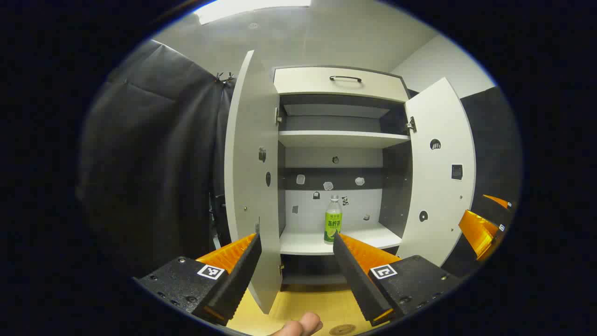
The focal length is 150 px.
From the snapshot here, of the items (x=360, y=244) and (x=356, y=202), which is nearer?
(x=360, y=244)

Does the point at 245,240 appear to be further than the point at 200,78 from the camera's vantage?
No

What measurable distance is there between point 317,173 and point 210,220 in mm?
685

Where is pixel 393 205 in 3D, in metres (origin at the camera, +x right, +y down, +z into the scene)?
(0.415, 0.173, 0.537)

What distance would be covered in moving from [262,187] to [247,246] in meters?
0.19

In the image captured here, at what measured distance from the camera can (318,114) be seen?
65.7 centimetres

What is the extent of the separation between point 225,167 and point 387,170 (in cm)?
67.4

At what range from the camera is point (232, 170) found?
184 mm

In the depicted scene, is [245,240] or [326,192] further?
[326,192]

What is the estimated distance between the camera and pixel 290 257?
648 mm

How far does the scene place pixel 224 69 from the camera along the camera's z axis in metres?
0.76

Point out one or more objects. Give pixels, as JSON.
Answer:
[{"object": "ceiling panel", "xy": [252, 8]}]

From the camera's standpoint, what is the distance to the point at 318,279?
1.508ft

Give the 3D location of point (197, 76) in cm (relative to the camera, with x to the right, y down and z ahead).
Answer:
(-52.7, -56.2, 49.9)

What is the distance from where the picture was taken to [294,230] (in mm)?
632

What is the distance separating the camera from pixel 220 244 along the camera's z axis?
0.74 m

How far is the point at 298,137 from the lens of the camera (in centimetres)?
50.4

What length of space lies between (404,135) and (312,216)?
22.49 inches
